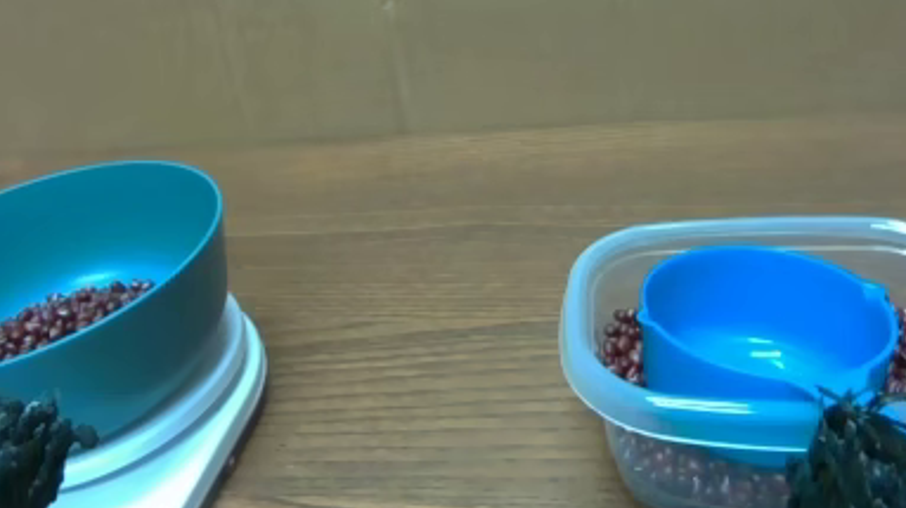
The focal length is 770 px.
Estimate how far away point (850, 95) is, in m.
0.574
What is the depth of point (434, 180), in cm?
57.1
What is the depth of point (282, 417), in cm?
36.6
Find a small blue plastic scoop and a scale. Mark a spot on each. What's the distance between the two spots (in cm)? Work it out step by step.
Small blue plastic scoop: pixel (767, 324), depth ≈ 31.4 cm
Scale: pixel (143, 480), depth ≈ 31.2 cm
Gap in the image plane ≈ 26.4 cm
Depth gap = 31.4 - 31.2 = 0.2 cm
Straight-line distance = sqrt(gap in the image plane^2 + depth gap^2) = sqrt(26.4^2 + 0.2^2) = 26.4 cm
